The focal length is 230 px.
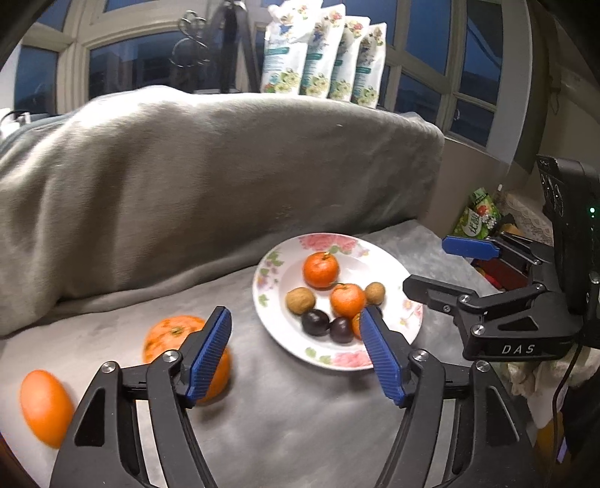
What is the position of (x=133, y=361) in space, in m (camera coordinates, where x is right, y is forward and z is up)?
(-0.153, 0.158, -0.105)

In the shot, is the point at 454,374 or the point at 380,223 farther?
the point at 380,223

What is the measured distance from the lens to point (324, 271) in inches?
9.48

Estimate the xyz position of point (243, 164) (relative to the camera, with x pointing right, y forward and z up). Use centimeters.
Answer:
(-4.8, 19.8, 7.8)

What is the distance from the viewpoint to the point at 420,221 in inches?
18.57

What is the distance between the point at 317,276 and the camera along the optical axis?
242mm

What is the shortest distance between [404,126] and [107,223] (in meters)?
0.382

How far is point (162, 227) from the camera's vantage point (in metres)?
0.191

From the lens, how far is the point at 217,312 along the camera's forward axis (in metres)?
0.110

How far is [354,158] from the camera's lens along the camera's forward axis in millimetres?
265

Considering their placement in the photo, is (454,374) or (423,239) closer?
(454,374)

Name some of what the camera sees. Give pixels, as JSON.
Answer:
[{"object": "large orange", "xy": [180, 338]}]

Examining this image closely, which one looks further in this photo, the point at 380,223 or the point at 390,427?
the point at 380,223

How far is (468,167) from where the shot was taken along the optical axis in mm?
461

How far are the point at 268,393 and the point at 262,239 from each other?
0.178m

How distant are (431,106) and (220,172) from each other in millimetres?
1860

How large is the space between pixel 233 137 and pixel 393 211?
29.4 cm

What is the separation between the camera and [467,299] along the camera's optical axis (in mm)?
103
